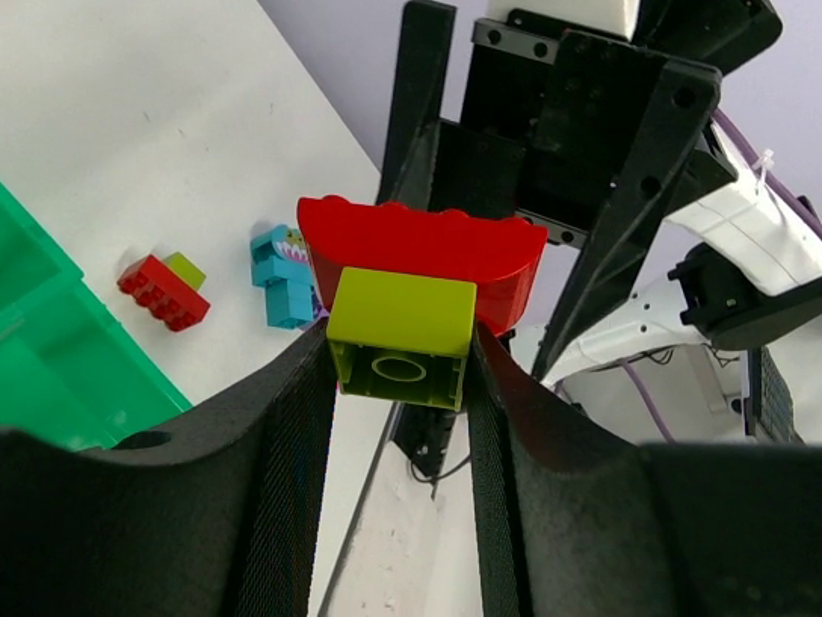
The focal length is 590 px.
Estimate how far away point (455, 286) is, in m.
0.135
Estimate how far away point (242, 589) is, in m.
0.071
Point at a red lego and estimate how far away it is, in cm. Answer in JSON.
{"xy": [390, 238], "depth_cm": 14.4}
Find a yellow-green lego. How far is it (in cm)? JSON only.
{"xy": [401, 328], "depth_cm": 12.9}
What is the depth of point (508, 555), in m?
0.070
